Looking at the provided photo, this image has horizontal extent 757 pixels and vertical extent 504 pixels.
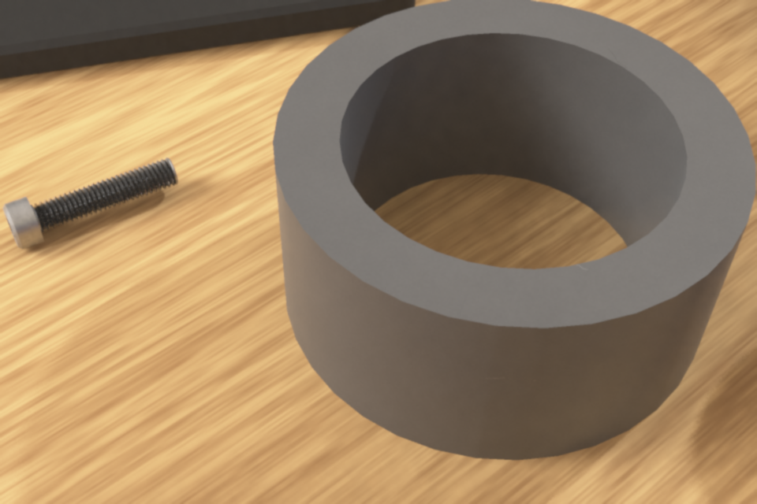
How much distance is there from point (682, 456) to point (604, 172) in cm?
7.7

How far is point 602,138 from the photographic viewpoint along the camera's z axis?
10.63 inches

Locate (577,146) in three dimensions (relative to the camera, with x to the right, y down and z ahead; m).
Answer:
(0.052, -0.027, 0.278)

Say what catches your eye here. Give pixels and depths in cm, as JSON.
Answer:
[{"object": "bolt", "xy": [85, 201], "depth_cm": 27.5}]

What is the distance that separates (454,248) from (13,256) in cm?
11.4

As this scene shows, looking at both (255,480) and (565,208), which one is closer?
(255,480)

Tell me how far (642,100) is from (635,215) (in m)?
0.032

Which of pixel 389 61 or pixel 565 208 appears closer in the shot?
pixel 389 61

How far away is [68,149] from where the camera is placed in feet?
0.987

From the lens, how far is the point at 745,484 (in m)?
0.233

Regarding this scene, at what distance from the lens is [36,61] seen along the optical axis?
0.317m

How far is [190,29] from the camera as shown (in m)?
0.323

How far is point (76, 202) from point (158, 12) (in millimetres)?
79

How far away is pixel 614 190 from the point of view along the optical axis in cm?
27.6

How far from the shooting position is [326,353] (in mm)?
239

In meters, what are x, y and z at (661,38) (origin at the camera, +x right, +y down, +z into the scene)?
(0.090, -0.068, 0.338)

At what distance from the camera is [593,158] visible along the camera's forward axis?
27.6cm

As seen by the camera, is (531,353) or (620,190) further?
(620,190)
